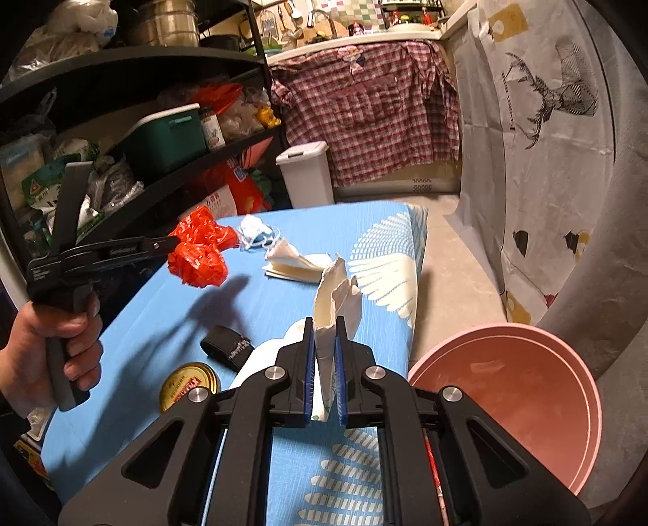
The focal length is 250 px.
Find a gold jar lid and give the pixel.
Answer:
(188, 384)

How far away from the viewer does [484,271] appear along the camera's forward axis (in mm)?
667

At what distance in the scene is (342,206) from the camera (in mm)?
467

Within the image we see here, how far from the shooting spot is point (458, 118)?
0.806 m

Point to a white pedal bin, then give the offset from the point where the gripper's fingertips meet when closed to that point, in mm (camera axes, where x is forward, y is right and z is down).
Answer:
(308, 174), offset (843, -64, -409)

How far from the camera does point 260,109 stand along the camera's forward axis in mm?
976

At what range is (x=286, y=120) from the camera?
1.031 meters

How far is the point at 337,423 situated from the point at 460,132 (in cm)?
111.3

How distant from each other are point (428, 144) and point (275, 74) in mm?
764

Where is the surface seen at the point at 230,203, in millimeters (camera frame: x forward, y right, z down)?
(786, -316, -210)

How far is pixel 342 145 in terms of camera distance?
3.433ft

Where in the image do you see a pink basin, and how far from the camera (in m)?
[514,401], 0.234 m

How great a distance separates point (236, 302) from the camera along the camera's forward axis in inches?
12.06

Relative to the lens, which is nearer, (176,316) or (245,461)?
(245,461)

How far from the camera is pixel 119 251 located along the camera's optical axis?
0.496ft

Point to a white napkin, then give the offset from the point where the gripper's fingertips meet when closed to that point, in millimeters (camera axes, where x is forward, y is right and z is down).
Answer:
(296, 265), offset (178, -35, -36)

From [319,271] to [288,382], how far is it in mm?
234

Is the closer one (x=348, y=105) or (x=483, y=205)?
(x=483, y=205)

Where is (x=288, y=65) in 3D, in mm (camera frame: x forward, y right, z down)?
(844, -157, -901)

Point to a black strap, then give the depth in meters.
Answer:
(227, 348), 0.209 meters

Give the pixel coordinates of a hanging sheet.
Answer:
(547, 162)

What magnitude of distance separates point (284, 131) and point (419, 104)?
64.2 cm

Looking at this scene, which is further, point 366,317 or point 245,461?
point 366,317
